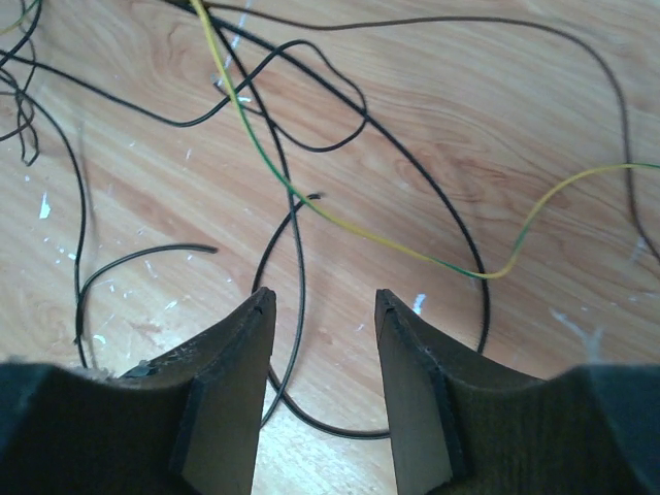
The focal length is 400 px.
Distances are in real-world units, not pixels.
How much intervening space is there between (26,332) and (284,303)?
0.188 metres

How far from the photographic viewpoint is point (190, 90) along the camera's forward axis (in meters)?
0.245

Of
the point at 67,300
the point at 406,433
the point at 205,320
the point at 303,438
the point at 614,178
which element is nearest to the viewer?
the point at 406,433

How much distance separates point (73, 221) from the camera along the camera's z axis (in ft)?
0.861

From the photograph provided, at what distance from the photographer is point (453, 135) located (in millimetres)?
201

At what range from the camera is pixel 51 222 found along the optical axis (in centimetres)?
26.8

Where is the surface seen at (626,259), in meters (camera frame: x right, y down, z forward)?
(0.134, 0.006, 0.177)

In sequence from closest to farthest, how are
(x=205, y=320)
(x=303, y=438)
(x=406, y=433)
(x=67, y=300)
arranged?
(x=406, y=433)
(x=303, y=438)
(x=205, y=320)
(x=67, y=300)

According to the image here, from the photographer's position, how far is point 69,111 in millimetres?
270

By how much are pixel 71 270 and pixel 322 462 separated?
0.198 meters

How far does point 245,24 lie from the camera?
0.237 metres

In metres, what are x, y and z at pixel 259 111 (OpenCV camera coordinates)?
(-0.039, -0.077, 0.231)

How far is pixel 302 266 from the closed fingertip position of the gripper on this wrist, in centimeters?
6.9

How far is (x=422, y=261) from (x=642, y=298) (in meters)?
0.096

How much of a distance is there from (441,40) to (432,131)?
1.89 inches

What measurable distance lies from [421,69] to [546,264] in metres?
0.115

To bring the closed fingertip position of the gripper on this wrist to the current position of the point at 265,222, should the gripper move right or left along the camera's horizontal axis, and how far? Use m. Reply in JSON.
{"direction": "left", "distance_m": 0.028}

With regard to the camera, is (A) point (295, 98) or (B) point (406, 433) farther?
(A) point (295, 98)

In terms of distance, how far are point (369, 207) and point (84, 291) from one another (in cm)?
19.1

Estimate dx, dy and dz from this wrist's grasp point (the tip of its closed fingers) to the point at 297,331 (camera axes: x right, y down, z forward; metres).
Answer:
(-0.009, 0.027, 0.066)

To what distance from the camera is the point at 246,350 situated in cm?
9.8

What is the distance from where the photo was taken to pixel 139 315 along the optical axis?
0.244 meters

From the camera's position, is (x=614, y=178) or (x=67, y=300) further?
(x=67, y=300)

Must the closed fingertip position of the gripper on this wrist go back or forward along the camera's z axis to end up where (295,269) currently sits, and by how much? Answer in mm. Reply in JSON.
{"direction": "forward", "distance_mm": 70}

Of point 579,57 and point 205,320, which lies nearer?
point 579,57

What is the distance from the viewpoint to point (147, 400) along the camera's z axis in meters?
0.046

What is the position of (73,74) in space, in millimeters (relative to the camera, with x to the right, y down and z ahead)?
(-173, -116, 271)
